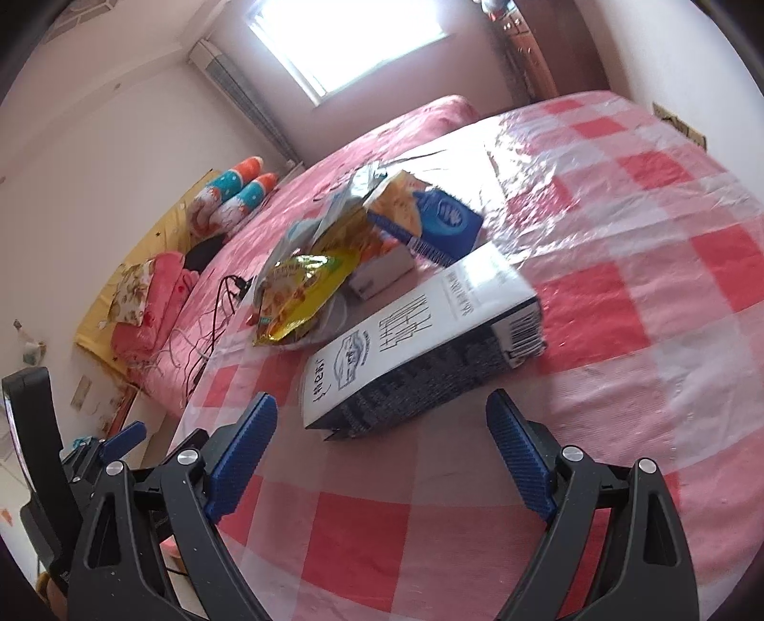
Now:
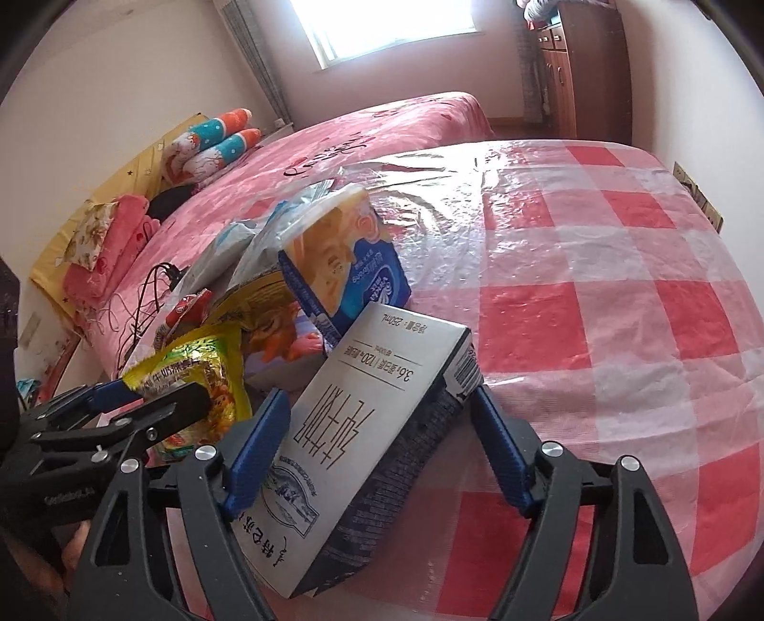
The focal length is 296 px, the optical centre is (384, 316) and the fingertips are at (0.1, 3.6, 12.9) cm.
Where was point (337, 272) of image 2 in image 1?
[408, 209]
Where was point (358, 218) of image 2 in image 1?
[409, 183]
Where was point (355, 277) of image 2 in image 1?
[423, 208]
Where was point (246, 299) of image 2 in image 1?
[340, 230]
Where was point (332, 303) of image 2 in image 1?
[416, 228]
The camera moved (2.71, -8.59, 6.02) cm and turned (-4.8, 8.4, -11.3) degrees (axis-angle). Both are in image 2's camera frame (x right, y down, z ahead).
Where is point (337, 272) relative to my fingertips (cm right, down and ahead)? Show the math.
Same point in image 1: (408, 209)
Lens distortion: too large to triangulate
Depth by eye ≈ 12.8 cm
Right of the camera = (x - centre x) * depth / focal length = (337 - 384) * 12.8 / 296 = -2.0 cm
Down from the camera = (y - centre y) * depth / focal length = (272 - 316) * 12.8 / 296 = -1.9 cm
From the fingertips = (right, down, depth) - fingertips = (-2.0, -1.9, 12.8) - (0.1, 3.6, 12.9) = (-2.1, -5.5, -0.1) cm
Is that point where the fingertips would close? no
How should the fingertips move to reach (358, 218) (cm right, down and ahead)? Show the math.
Same point in image 1: (409, 183)
Lens distortion: too large to triangulate
Depth by eye ≈ 13.4 cm
Right of the camera ≈ -1.2 cm
Down from the camera ≈ -4.6 cm
From the fingertips = (right, down, depth) - fingertips = (-1.2, -4.6, 13.4) - (0.1, 3.6, 12.9) = (-1.3, -8.2, 0.5) cm
Is that point where the fingertips would close? no
